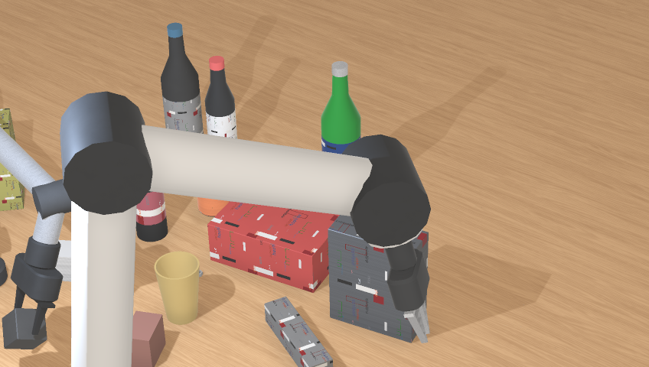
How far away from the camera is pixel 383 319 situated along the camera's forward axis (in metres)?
2.338

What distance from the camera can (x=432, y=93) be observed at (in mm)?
3005

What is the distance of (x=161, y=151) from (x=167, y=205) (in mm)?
983

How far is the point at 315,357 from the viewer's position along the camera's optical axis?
7.394ft

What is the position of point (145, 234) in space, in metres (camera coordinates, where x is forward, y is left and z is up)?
(2.579, 0.341, -0.097)

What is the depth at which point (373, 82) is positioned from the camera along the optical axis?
120.12 inches

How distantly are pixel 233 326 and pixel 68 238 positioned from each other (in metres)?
0.421

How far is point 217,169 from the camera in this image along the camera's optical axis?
5.719ft

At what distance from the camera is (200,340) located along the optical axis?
7.729ft

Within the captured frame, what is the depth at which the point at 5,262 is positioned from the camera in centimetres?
254.6

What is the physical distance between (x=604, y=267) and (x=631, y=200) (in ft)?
0.737

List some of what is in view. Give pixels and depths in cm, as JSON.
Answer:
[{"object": "block", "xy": [147, 339], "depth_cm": 226.3}, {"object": "cup", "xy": [178, 285], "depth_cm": 232.6}]

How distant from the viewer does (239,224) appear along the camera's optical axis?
8.154 feet

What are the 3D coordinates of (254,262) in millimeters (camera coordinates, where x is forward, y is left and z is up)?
(2484, 128, -145)

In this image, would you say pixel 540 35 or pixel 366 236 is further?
pixel 540 35

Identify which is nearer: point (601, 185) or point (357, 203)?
point (357, 203)

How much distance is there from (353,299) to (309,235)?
0.172 m

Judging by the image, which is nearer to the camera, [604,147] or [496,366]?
[496,366]
